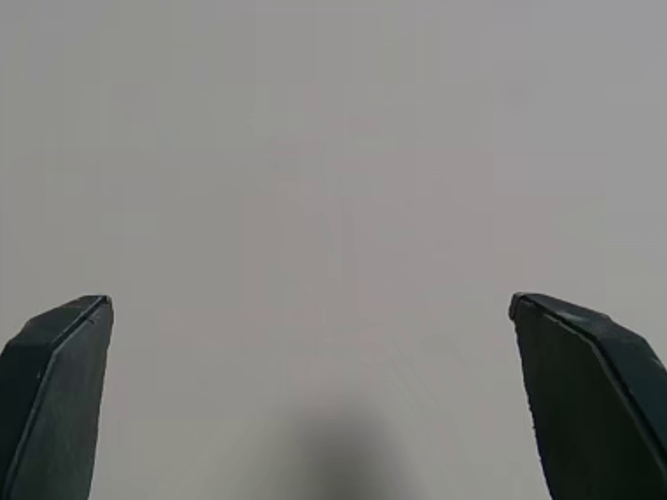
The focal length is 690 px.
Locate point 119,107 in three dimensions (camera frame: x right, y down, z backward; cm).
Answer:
(-7.7, -5.1, -24.4)

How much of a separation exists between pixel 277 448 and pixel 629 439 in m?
0.08

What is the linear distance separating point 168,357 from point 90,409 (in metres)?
0.06

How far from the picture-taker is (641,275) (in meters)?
0.20

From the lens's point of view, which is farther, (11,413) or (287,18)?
(287,18)

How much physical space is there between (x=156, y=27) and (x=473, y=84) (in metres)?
0.13

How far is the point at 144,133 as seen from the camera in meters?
0.23

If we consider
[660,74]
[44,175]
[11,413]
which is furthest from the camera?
[660,74]

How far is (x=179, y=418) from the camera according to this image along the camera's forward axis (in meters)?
0.15

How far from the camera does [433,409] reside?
16.2 cm

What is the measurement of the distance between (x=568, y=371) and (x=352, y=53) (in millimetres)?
199

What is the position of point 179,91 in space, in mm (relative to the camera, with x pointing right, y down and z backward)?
(-57, -58, -253)

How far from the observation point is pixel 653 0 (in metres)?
0.33

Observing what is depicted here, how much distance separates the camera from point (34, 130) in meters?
0.23

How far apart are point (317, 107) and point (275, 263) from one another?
81 mm

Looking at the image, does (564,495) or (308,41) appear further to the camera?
(308,41)

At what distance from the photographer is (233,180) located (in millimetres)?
217

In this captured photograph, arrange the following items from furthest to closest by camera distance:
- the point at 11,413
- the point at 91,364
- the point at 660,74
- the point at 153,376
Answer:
the point at 660,74
the point at 153,376
the point at 91,364
the point at 11,413

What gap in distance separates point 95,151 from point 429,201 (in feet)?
0.36

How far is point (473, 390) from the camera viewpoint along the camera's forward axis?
0.17m

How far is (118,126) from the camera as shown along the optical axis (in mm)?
234

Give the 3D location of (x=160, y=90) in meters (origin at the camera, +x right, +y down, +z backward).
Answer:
(-0.064, -0.059, -0.253)

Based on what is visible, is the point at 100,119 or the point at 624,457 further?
the point at 100,119
